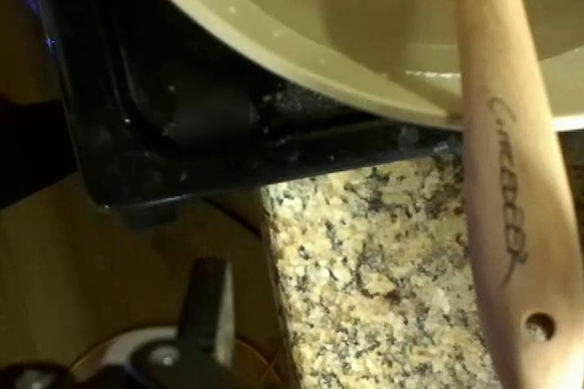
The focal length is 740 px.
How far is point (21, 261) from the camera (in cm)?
124.8
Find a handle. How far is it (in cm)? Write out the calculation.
Position in the image: (523, 237)
Edges: (463, 146), (553, 132)
Size in the image = √((553 − 463)² + (146 − 132)²) = 91 px
True size ≈ 1.9 cm
Distance = focal length × true size ÷ size in the image = 740 × 1.9 ÷ 91 = 15.5 cm
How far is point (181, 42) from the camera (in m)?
0.30
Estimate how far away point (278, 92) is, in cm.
30.3
